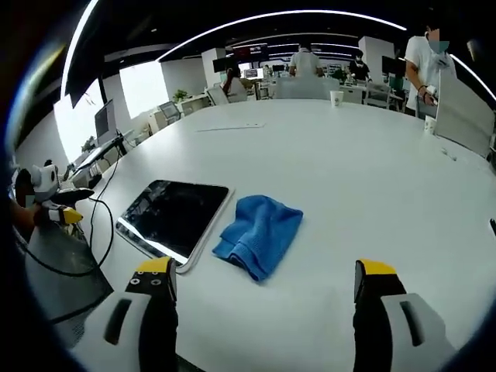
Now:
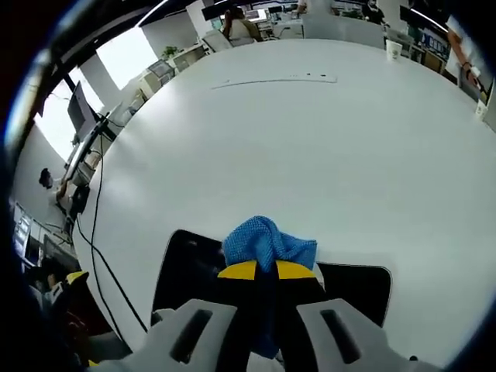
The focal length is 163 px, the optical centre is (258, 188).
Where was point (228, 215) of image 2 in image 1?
[177, 174]
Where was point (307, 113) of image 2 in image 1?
[230, 142]
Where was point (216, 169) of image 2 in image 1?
[180, 162]
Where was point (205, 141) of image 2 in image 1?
[180, 153]
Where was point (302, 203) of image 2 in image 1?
[205, 169]
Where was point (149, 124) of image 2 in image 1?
[154, 146]
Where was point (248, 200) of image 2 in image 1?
[186, 170]
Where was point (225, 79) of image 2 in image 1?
[205, 126]
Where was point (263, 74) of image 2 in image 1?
[225, 125]
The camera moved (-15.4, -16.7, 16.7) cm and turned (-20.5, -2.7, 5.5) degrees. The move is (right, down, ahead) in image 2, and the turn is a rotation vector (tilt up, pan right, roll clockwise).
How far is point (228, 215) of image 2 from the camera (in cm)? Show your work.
In image 1: (177, 174)
Lens distortion: too large to triangulate
Depth ≈ 16.4 cm
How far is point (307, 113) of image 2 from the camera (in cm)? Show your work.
In image 1: (230, 142)
Lens distortion: too large to triangulate
Depth ≈ 21.8 cm
